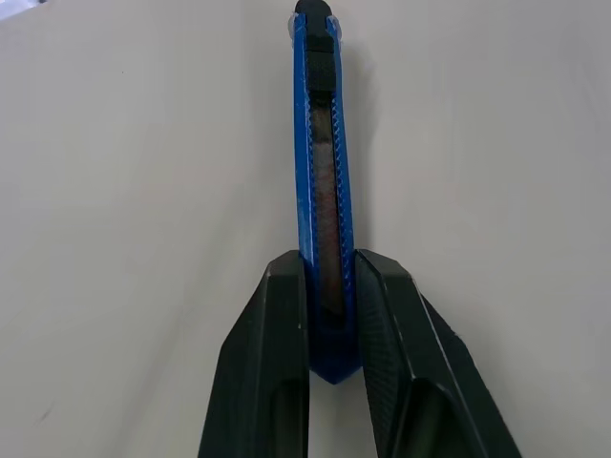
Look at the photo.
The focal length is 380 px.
pixel 356,216 depth: 11.4 cm.
the blue cutter at pixel 323,172 camera distance: 10.0 cm.
distance from camera to pixel 376,205: 11.5 cm.
pixel 310,267 observed depth: 8.9 cm.
pixel 213,295 distance from lens: 10.7 cm.
